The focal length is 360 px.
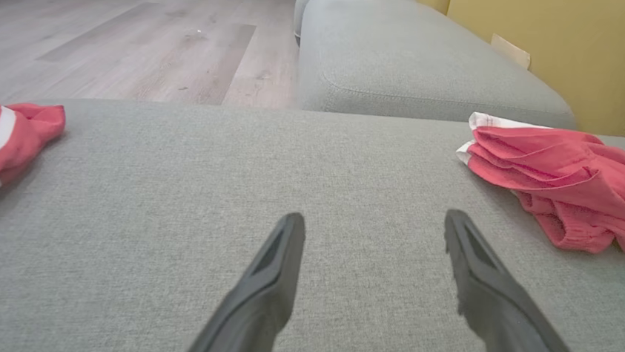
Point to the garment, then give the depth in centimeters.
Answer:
(580, 188), 22.3 centimeters

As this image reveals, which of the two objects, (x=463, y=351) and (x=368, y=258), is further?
(x=368, y=258)

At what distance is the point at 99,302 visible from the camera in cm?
20.8

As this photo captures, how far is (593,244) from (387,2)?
1.28 meters

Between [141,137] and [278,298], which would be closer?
[278,298]

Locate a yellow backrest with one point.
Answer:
(602, 4)

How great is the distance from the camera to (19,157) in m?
0.29

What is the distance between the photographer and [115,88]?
1.37 metres

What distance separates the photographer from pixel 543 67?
2.797ft

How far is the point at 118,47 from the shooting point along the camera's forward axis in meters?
1.74

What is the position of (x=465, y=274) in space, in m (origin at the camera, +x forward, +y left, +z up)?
(0.077, -0.035, -0.022)

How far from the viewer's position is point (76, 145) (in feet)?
1.13

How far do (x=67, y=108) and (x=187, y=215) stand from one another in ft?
0.82

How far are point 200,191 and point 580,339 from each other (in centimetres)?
27.7

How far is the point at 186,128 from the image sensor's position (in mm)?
383

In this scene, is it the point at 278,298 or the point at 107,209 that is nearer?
the point at 278,298

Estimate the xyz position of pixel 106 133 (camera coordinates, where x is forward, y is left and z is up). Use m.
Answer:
(0.365, 0.188, 0.039)

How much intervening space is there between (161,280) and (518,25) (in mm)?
1138

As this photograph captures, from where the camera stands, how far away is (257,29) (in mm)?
2254
